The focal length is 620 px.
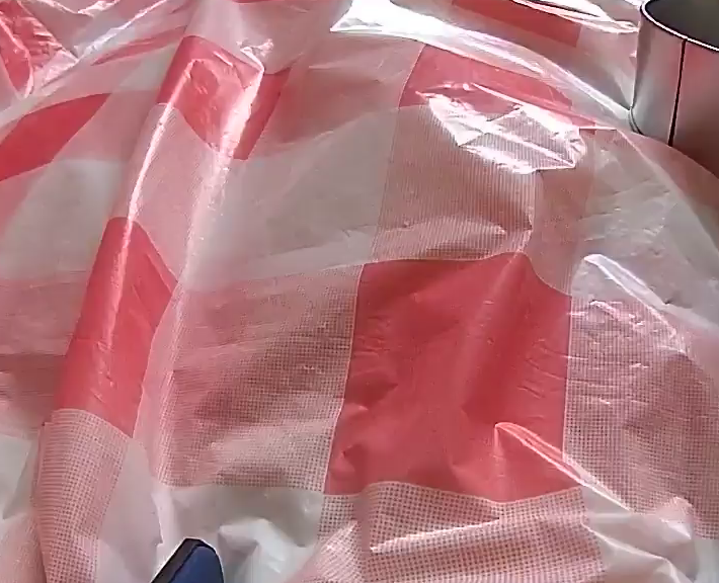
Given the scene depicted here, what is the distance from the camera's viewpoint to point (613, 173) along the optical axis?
0.533 feet

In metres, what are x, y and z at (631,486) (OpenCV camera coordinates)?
(0.050, 0.036, 0.103)

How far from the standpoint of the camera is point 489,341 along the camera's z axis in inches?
5.07

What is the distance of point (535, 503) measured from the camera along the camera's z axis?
0.322ft

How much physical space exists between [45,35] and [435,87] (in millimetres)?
300

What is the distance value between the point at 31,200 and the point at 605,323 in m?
0.20

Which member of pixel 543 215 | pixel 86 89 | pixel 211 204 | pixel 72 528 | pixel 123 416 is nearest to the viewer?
pixel 72 528

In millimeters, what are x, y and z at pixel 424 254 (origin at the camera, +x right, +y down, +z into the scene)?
(15, -9, 145)

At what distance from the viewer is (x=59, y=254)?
0.19 metres

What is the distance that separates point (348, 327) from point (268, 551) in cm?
5.3

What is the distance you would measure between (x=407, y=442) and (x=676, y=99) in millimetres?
159

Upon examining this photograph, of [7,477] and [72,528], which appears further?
[7,477]

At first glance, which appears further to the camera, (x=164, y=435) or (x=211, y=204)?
(x=211, y=204)

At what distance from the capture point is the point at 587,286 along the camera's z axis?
0.14 metres

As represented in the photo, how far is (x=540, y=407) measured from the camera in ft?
0.39

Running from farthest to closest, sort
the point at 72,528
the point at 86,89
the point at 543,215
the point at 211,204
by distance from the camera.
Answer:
the point at 86,89
the point at 211,204
the point at 543,215
the point at 72,528

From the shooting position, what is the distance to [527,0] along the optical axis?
285mm

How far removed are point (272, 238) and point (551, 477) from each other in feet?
0.32

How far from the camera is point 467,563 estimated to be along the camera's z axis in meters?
0.09

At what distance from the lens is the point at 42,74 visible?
13.11 inches

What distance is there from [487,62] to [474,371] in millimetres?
142

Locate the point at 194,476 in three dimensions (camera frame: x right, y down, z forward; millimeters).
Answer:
(-34, 36, 120)

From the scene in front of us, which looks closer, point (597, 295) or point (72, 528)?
point (72, 528)
